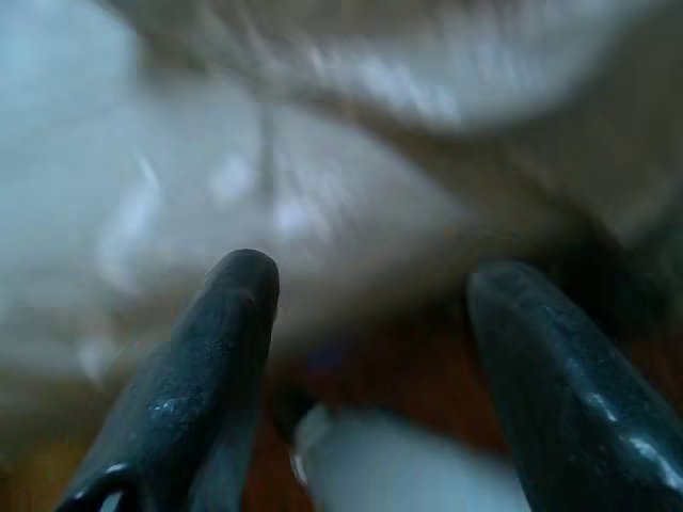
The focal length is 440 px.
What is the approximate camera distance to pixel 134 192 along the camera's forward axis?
0.285m

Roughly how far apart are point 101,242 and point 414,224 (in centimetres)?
20.8

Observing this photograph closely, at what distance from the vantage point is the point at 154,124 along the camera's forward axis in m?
0.300

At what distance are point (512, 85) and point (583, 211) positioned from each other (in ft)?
0.380

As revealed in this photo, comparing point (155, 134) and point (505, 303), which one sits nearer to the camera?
point (505, 303)

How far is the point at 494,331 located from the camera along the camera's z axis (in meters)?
0.088

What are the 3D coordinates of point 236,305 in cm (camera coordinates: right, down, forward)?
(-1.9, 0.8, 7.2)

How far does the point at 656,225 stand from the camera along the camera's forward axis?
301 millimetres

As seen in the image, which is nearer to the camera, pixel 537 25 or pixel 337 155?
pixel 537 25

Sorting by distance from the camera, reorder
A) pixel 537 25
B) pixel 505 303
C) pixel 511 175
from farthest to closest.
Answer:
pixel 511 175
pixel 537 25
pixel 505 303

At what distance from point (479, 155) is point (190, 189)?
0.200m

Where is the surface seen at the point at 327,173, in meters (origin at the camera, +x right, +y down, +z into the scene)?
(-0.014, -0.060, 0.298)

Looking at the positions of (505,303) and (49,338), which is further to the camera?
(49,338)

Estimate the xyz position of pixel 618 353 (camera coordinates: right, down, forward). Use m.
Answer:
(0.041, 0.014, 0.064)

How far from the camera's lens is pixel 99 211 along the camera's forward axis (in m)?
0.280

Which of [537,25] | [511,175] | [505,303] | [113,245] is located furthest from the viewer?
[511,175]

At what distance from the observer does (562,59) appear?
0.806 feet

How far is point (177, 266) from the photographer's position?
277 millimetres

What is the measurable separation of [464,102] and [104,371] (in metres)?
0.287

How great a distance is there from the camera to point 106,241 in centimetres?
27.5

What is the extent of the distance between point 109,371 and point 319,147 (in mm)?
204

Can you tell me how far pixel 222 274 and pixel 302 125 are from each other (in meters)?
0.243

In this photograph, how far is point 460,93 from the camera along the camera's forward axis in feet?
0.880
